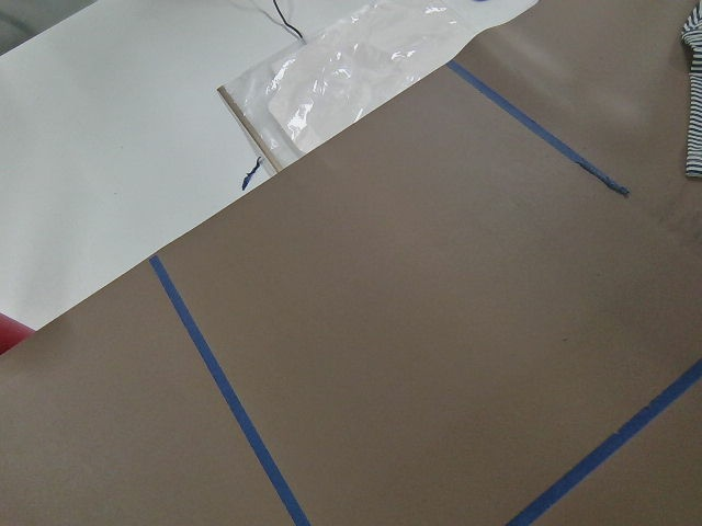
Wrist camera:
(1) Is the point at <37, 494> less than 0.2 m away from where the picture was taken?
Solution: no
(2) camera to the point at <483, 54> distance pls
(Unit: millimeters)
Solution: Maybe 595 mm.
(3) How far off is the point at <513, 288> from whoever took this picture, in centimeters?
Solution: Its depth is about 45.8 cm.
